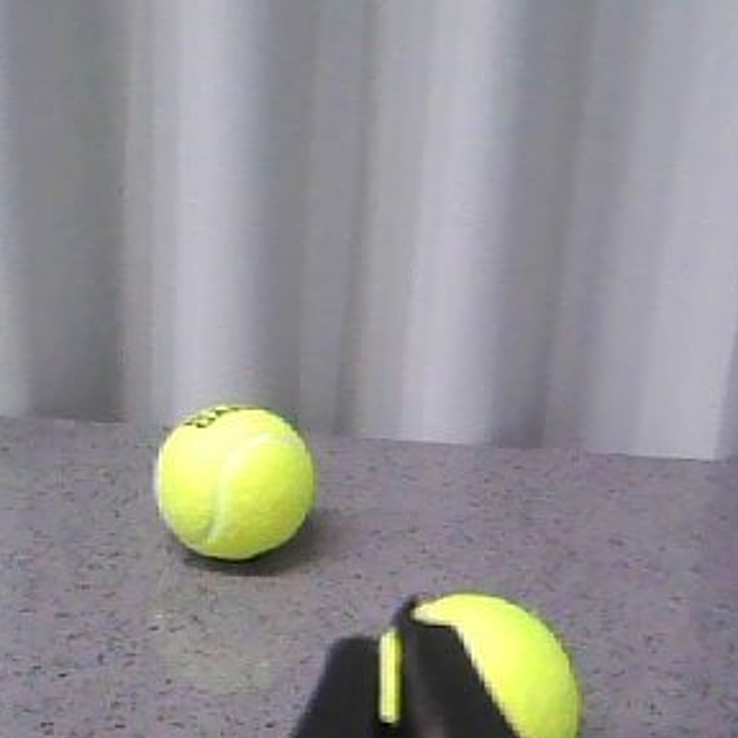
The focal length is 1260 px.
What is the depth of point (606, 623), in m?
0.52
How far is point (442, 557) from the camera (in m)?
0.56
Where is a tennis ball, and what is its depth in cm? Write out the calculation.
Position in the image: (231, 470)
Edges: (155, 483), (313, 483)
Size in the image = 313 - 155 = 158 px
True size ≈ 6.7 cm
Distance from the camera = focal length × true size / size in the image = 1260 × 6.7 / 158 = 53.4 cm
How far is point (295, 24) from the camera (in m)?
0.64
